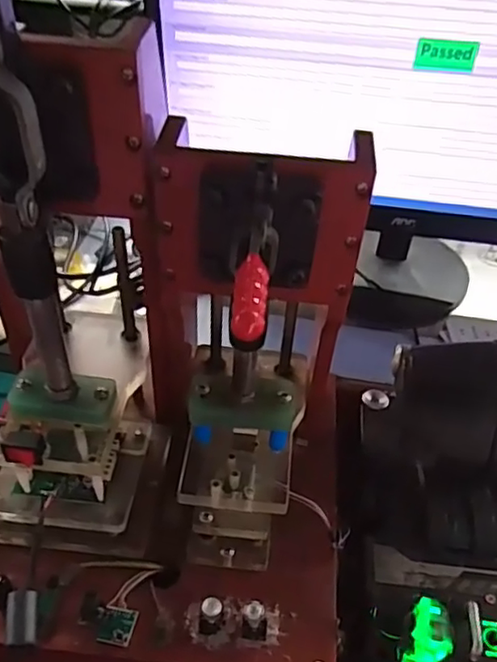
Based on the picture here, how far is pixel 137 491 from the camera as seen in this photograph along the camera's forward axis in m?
0.380

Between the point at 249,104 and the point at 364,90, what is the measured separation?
10.2 cm

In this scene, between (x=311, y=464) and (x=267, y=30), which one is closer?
(x=311, y=464)

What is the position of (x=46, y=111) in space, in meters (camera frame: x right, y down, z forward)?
(-0.088, -0.089, 0.285)

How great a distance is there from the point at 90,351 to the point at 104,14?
1.408ft

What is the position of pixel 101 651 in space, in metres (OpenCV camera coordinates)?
(-0.084, 0.183, 0.306)

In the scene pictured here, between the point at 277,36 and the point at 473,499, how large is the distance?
1.364ft

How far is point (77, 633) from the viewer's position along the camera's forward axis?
31.3 centimetres

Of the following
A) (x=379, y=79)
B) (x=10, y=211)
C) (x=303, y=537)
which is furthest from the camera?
(x=379, y=79)

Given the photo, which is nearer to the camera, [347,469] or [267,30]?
[347,469]

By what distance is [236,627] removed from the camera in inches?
12.48

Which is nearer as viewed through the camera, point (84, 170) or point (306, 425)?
point (84, 170)

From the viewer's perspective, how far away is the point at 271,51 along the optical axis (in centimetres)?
57.7

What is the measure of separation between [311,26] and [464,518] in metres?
0.417

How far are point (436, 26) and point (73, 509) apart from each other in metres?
0.465

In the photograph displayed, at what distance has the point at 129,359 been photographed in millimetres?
420

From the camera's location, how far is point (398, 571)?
363 millimetres

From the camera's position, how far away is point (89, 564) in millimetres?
341

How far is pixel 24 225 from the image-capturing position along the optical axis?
29.0cm

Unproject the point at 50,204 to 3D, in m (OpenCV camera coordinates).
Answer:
(-0.095, -0.054, 0.302)

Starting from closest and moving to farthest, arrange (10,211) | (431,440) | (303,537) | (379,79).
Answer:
(10,211) < (303,537) < (431,440) < (379,79)

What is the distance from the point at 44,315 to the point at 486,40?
42.6 centimetres

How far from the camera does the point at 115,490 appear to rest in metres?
0.368
